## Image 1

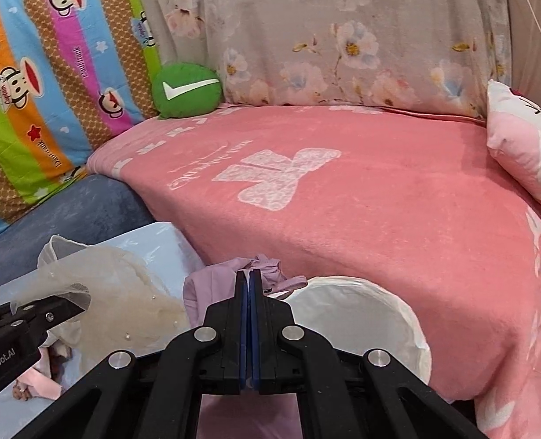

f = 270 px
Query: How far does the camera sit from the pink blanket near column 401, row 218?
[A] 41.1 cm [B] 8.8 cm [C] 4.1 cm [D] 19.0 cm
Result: [A] 41.1 cm
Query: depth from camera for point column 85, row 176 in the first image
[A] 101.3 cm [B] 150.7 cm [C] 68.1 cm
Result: [A] 101.3 cm
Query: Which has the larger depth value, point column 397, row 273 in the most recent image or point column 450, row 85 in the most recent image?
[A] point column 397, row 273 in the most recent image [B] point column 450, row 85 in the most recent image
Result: [B] point column 450, row 85 in the most recent image
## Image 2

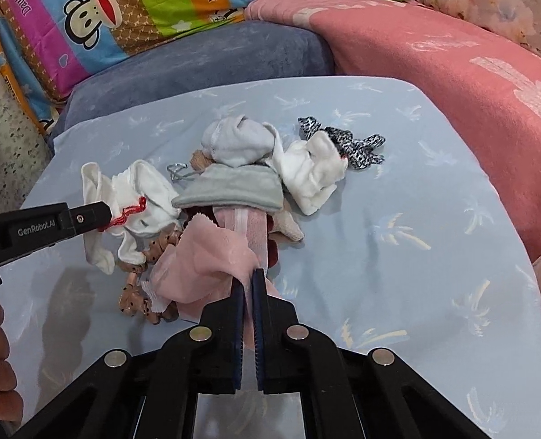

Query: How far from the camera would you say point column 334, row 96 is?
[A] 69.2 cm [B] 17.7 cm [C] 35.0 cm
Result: [C] 35.0 cm
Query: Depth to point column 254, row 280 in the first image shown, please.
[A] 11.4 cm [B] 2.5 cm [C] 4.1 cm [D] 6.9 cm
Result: [A] 11.4 cm
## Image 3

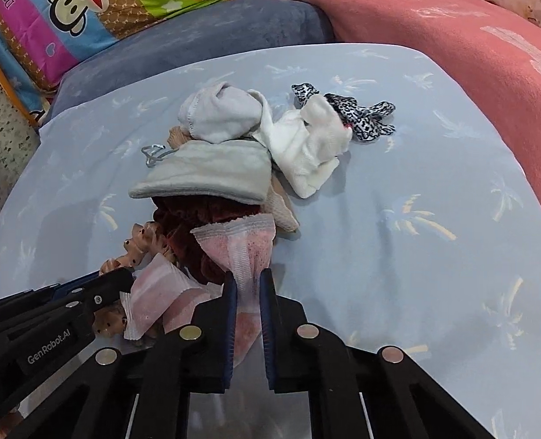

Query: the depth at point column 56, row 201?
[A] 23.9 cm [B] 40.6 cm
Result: [A] 23.9 cm
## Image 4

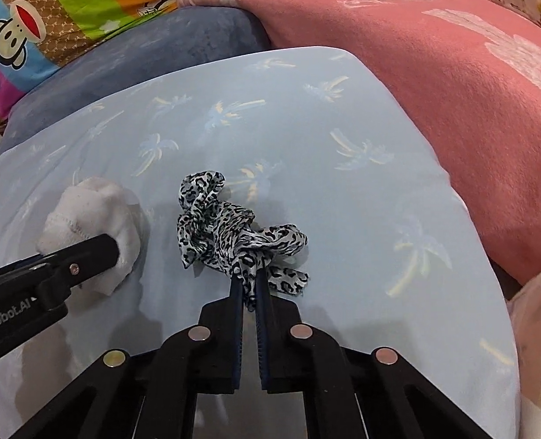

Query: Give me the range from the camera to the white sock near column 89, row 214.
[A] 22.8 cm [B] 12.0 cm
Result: [B] 12.0 cm
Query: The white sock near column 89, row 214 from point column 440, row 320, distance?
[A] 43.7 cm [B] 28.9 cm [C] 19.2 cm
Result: [C] 19.2 cm
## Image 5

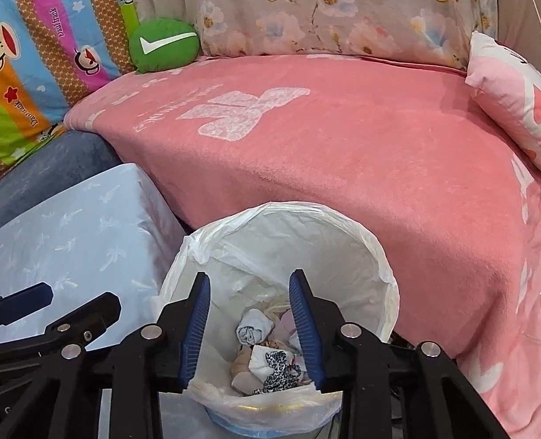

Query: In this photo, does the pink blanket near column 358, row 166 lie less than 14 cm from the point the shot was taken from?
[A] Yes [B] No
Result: [B] No
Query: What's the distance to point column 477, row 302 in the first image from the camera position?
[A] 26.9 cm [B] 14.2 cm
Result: [A] 26.9 cm
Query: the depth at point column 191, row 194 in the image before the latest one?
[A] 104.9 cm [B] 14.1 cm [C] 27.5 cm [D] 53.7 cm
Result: [B] 14.1 cm
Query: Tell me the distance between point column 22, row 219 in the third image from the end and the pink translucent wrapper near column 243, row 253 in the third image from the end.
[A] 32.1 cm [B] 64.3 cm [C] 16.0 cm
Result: [A] 32.1 cm
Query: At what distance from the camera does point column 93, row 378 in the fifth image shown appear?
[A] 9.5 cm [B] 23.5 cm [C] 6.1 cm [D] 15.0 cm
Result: [C] 6.1 cm
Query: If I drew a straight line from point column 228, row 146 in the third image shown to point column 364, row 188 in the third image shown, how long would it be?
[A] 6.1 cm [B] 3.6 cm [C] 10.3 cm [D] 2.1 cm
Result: [C] 10.3 cm
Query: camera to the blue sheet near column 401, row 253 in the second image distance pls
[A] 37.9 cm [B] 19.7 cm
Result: [B] 19.7 cm
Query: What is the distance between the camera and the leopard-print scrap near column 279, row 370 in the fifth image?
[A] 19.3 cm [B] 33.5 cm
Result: [B] 33.5 cm
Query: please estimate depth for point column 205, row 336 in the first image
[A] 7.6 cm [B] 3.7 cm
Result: [A] 7.6 cm
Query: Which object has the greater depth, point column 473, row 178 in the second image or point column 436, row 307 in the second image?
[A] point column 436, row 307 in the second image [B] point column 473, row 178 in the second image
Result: [B] point column 473, row 178 in the second image
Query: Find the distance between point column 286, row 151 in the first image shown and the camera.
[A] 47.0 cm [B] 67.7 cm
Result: [B] 67.7 cm
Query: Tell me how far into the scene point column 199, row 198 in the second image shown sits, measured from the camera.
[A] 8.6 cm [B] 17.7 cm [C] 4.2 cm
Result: [B] 17.7 cm
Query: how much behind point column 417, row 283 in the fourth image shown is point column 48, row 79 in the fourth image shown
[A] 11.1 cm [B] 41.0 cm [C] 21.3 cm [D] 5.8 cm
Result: [B] 41.0 cm
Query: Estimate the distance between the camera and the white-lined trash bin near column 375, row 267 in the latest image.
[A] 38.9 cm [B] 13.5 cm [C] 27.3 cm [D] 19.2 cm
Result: [C] 27.3 cm
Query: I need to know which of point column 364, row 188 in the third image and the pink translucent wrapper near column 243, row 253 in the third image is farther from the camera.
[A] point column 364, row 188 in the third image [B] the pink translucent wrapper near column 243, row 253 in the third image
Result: [A] point column 364, row 188 in the third image
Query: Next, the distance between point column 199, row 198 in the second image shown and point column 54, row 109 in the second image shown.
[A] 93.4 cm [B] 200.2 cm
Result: [A] 93.4 cm
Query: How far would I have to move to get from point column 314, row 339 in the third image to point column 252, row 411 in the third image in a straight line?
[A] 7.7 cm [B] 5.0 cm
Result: [A] 7.7 cm
